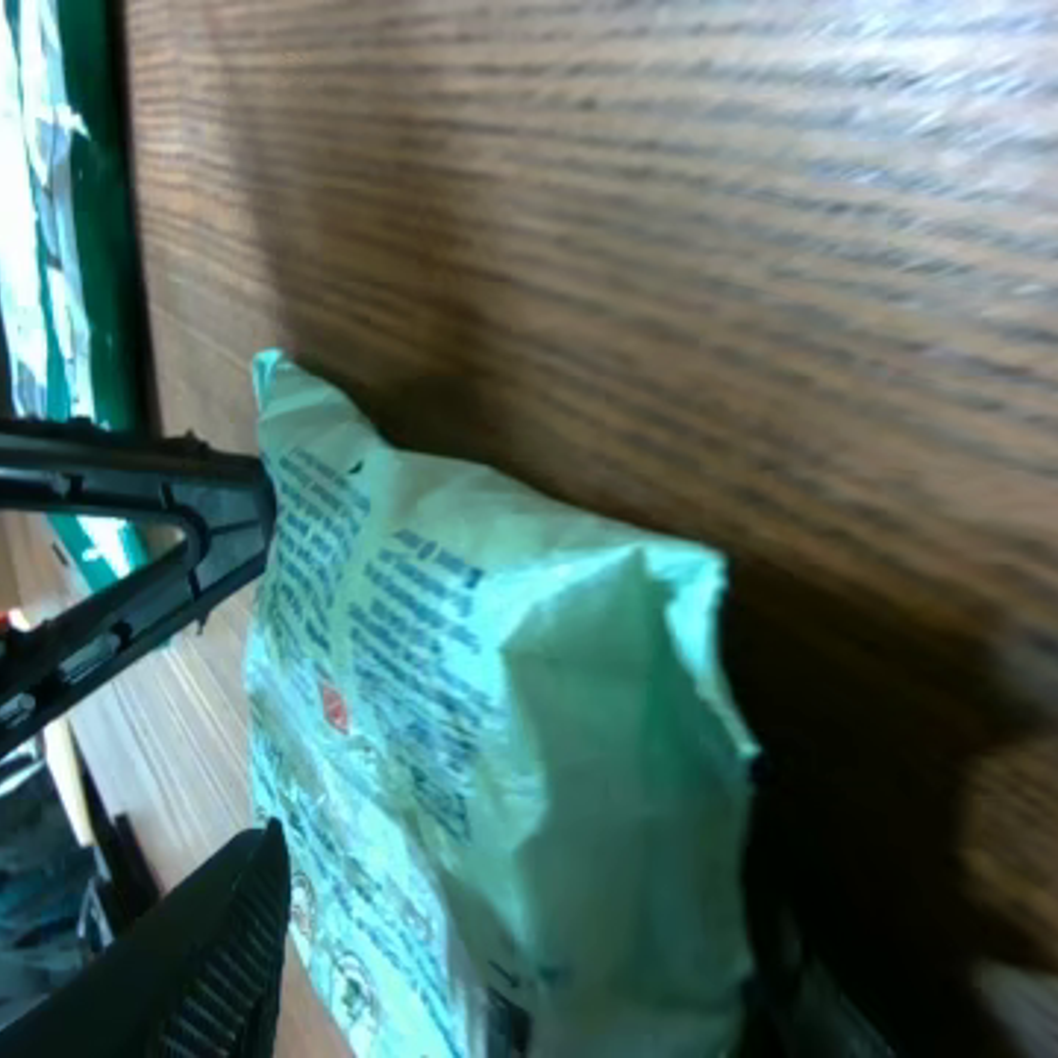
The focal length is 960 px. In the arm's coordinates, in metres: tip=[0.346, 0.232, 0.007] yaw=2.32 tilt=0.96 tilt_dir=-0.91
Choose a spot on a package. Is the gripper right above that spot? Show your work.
Package: at (501, 745)
Where the gripper would land: (499, 876)
Gap right in the picture ≈ 0.005 m
Gap up in the picture ≈ 0.020 m
Picture right, in the arm's axes = (cos(yaw), sin(yaw)) = (cos(2.32), sin(2.32)) = (-0.681, 0.732)
Picture up, in the arm's axes = (-sin(yaw), cos(yaw)) = (-0.732, -0.681)
Move = gap right × picture right + gap up × picture up = 0.005 × (-0.681, 0.732) + 0.020 × (-0.732, -0.681) = (-0.018, -0.010) m
Goal = tip + move = (0.346, 0.232) + (-0.018, -0.010) = (0.328, 0.222) m
Distance to move = √((-0.018)² + (-0.010)²) = 0.021 m
Lined up (within 0.02 m)? 0.021 ≥ 0.02, so no
